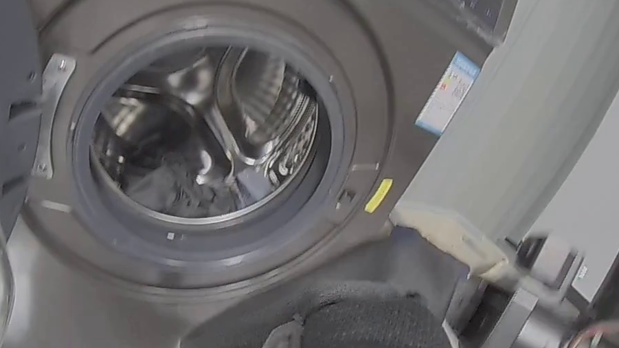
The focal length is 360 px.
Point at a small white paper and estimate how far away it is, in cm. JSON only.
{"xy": [461, 71], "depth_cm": 45.8}
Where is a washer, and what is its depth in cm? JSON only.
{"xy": [268, 27], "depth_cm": 34.7}
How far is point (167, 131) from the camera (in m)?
0.693
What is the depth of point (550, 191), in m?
2.042
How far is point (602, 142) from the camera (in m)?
1.893
